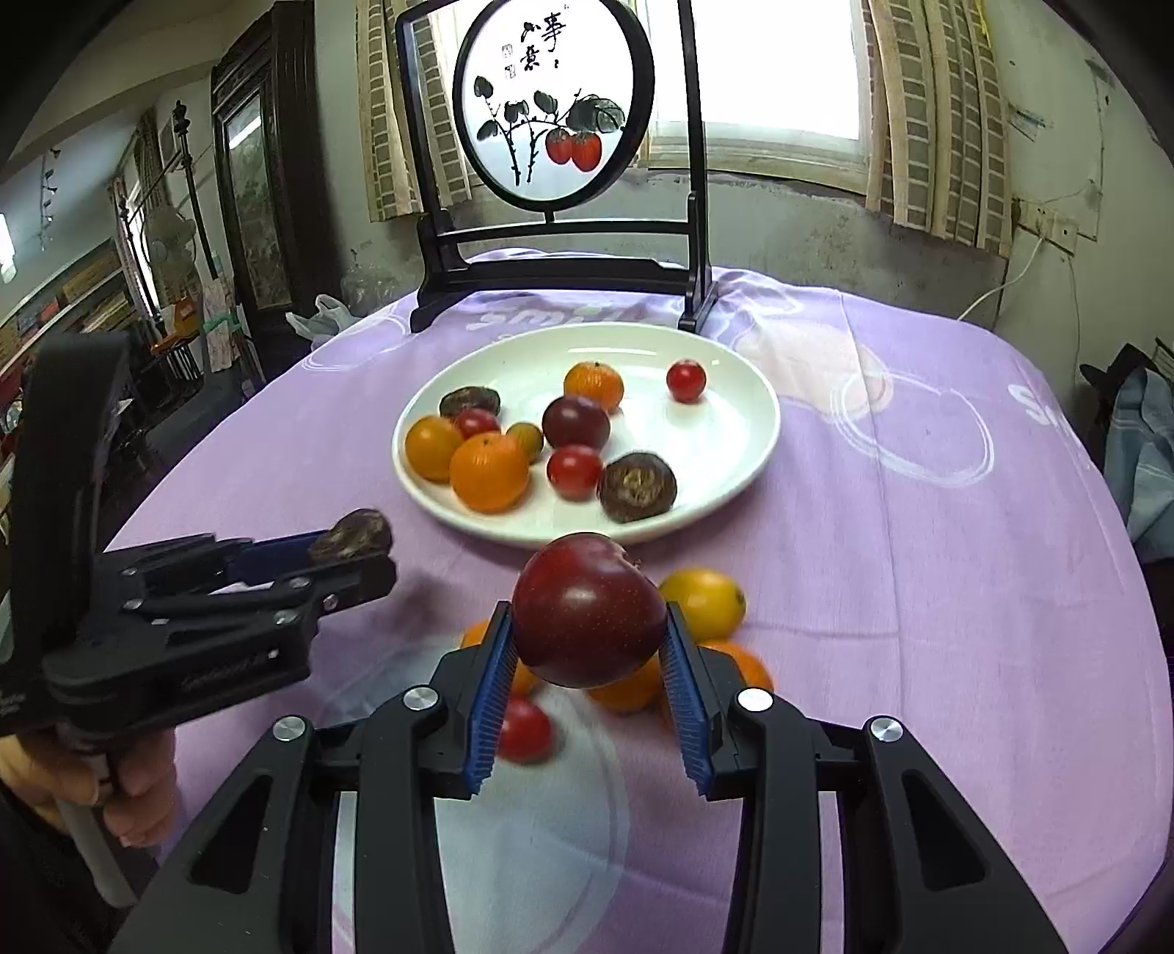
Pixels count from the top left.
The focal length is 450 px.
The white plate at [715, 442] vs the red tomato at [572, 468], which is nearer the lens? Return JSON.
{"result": "red tomato"}

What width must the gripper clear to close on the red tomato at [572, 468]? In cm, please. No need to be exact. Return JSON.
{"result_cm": 3}

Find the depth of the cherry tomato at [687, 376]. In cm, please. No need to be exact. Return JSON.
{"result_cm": 31}

